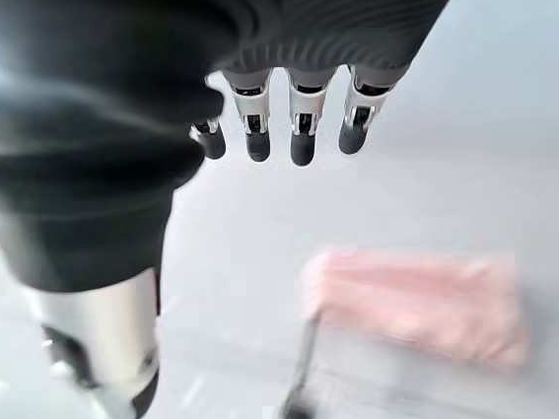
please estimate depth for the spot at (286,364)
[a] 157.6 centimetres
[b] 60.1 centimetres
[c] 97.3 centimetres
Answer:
[b] 60.1 centimetres
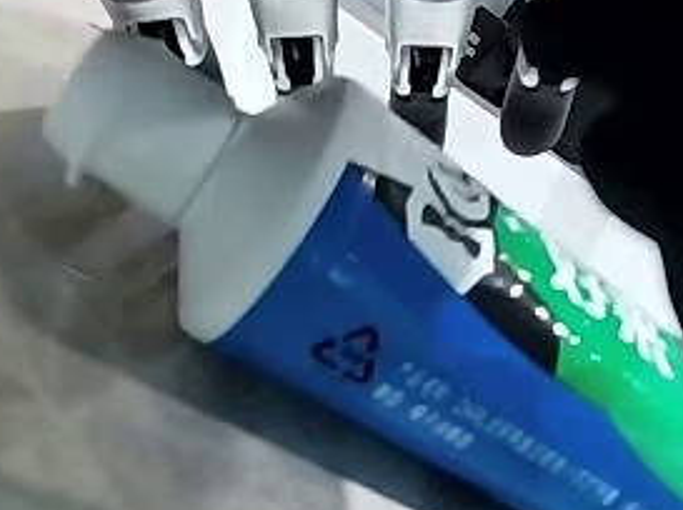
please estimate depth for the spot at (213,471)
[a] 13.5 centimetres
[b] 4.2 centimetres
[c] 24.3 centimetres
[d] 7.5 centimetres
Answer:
[a] 13.5 centimetres
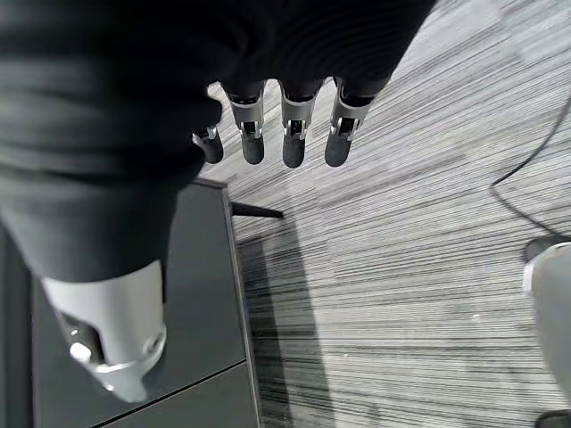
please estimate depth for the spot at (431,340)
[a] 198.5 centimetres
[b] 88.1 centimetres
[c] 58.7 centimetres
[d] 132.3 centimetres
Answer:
[c] 58.7 centimetres
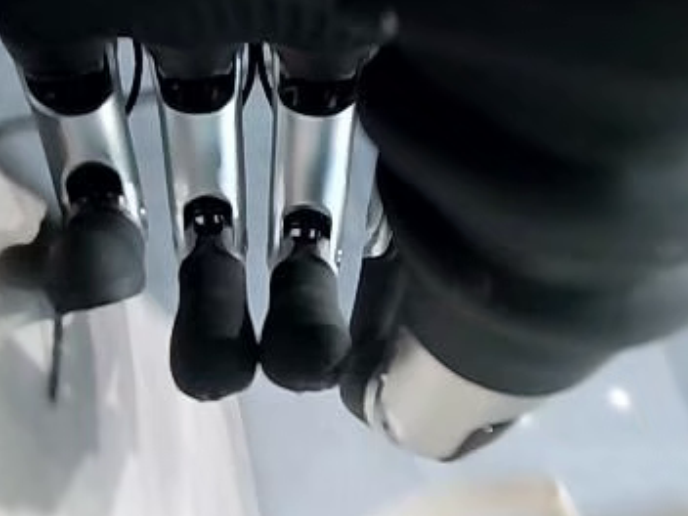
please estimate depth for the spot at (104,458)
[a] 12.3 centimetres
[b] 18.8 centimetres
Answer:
[a] 12.3 centimetres
